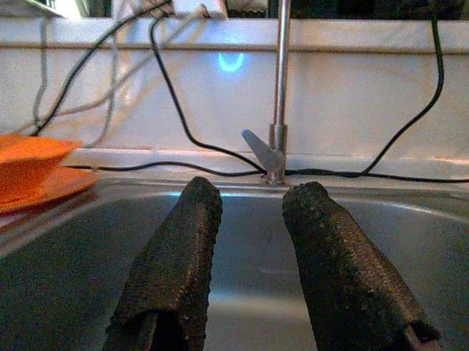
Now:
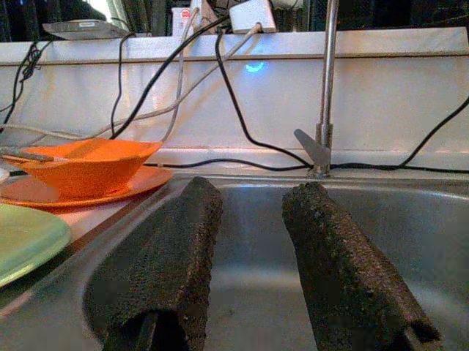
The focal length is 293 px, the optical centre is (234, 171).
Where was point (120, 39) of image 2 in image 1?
[43, 18]
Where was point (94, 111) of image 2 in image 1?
[16, 103]
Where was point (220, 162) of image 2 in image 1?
[165, 166]
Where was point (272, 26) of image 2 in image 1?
[220, 10]
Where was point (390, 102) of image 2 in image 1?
[352, 103]
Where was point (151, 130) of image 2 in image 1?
[85, 127]
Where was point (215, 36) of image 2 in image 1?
[155, 19]
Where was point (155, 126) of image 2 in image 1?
[90, 122]
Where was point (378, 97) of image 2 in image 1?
[338, 97]
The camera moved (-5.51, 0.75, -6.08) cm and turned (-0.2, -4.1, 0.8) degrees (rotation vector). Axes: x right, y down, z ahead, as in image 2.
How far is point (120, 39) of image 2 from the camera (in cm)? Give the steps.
Same point in image 1: (43, 18)
Lens distortion: small
Without the rotation = (43, 18) rotated by (0.2, 4.1, -0.8) degrees = (69, 26)
Shift in x = 69 - 120 = -51 px
Pixels from centre = 69 - 234 = -165 px
Depth = (focal length · move right - pixels from centre · move ahead) / shift = (293 · (-5.51) - (-165) · (-6.08)) / (-51) = (-1614.43 - 1003.2) / (-51) = -2617.63 / (-51) = 51.3 cm
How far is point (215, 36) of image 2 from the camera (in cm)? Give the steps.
Same point in image 1: (155, 19)
Lens distortion: small
Without the rotation = (155, 19) rotated by (0.2, 4.1, -0.8) degrees = (175, 21)
Shift in x = 175 - 215 = -40 px
Pixels from centre = 175 - 234 = -59 px
Depth = (focal length · move right - pixels from centre · move ahead) / shift = (293 · (-5.51) - (-59) · (-6.08)) / (-40) = (-1614.43 - 358.72) / (-40) = -1973.15 / (-40) = 49.3 cm
